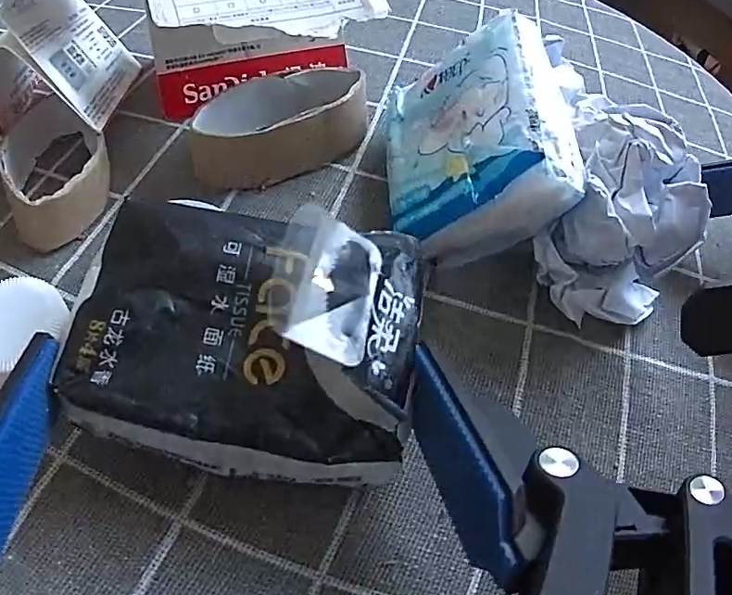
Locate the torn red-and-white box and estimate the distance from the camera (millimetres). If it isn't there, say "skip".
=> <246, 64>, 194 mm
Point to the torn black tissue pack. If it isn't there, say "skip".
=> <237, 342>
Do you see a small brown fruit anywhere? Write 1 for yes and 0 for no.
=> 0
